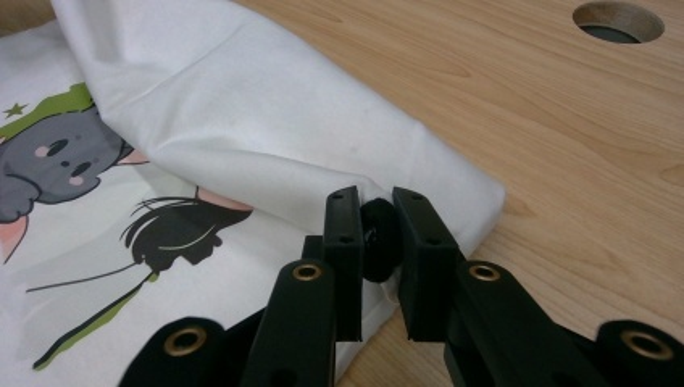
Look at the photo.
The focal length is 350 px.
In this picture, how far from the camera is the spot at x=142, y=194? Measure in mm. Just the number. 161
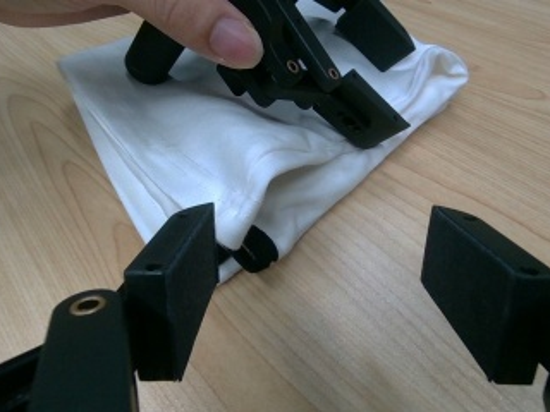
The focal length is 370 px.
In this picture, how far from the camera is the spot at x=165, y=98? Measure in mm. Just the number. 198
